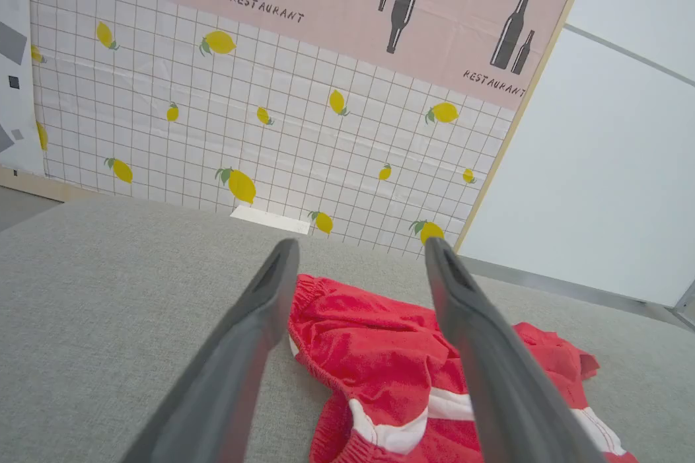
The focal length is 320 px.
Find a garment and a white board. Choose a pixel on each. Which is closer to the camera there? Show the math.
Garment: at (371, 347), depth ≈ 24.2 cm
White board: at (629, 183), depth ≈ 107.5 cm
Compare the depths: 24.2 < 107.5
Closer to the camera: garment
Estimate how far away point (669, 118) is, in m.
0.986
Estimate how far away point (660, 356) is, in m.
0.416
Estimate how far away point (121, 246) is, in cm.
33.6
